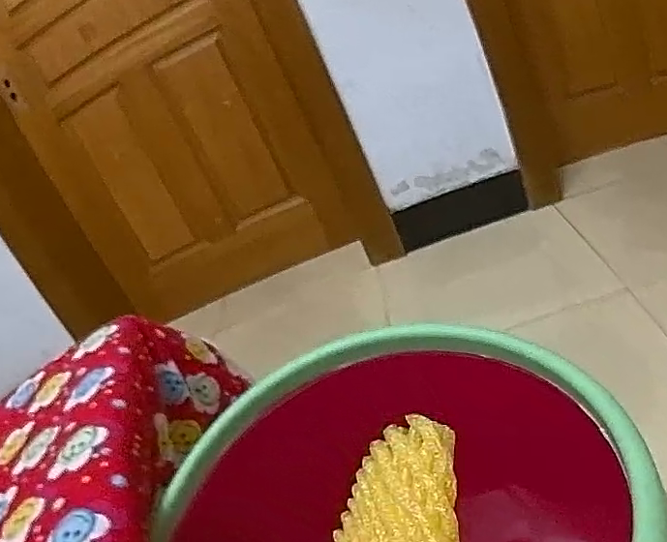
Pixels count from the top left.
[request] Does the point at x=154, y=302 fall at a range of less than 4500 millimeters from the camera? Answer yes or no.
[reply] Yes.
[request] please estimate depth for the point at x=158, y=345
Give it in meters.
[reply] Roughly 0.448 meters.
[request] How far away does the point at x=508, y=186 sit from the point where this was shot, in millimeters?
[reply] Depth: 1512 millimeters.
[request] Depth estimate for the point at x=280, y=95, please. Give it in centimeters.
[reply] Estimated at 159.2 centimeters.
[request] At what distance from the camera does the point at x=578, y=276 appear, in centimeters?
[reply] The depth is 120.8 centimeters.
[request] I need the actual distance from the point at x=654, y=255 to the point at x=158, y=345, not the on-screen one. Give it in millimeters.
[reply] ~1095 millimeters
